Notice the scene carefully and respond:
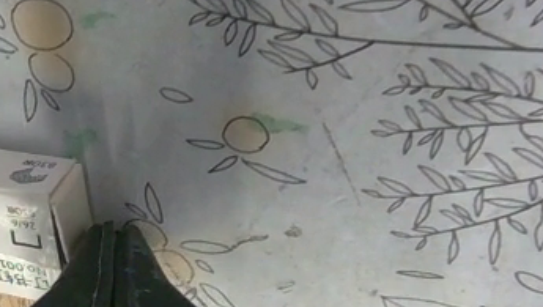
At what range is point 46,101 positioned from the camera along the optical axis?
13.2cm

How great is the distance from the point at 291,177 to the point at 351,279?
0.086 feet

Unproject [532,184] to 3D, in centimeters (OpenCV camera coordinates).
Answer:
(4.1, 0.5, 12.2)

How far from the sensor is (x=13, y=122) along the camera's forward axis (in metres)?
0.14

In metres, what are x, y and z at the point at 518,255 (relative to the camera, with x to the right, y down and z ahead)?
(0.042, 0.018, 0.130)

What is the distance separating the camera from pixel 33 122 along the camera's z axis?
0.14 m

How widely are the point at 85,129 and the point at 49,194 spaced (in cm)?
1.5

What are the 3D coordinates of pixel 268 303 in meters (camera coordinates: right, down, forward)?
(-0.001, 0.032, 0.150)

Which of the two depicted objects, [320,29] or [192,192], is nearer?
[320,29]

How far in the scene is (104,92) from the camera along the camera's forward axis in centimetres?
12.8

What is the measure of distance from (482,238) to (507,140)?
20 mm

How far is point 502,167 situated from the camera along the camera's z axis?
121mm

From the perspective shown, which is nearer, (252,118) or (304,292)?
(252,118)

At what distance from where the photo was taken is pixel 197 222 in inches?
5.57

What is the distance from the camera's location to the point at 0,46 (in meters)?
0.13

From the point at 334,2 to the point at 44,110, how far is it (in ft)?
0.20

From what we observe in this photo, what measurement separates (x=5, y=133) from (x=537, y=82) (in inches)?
3.89

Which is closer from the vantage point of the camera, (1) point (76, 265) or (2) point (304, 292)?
(1) point (76, 265)

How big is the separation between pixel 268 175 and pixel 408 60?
3.4cm

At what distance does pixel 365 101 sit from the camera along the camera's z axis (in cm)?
11.9

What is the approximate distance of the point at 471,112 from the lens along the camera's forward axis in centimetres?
11.6
